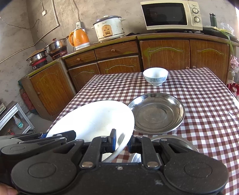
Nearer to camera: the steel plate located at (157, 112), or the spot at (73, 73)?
The steel plate located at (157, 112)
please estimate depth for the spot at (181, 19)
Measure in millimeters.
Approx. 535mm
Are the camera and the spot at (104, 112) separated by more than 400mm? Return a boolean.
False
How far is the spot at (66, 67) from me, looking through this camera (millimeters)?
Approx. 1041mm
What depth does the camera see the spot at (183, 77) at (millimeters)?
Approx. 549mm
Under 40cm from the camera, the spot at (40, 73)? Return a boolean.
False
